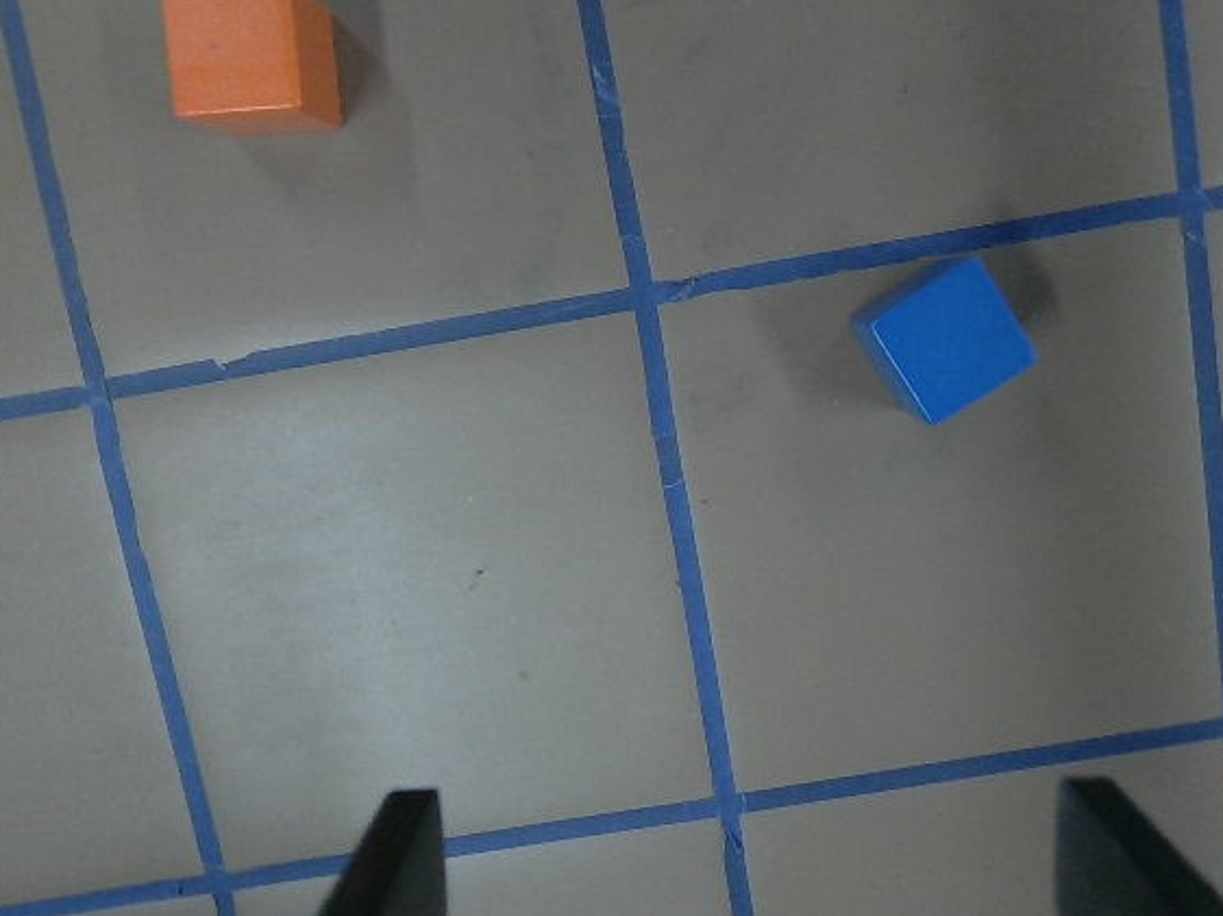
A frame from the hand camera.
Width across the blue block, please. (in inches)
Approx. 2.1 inches
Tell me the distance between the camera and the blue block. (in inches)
Approx. 15.4 inches
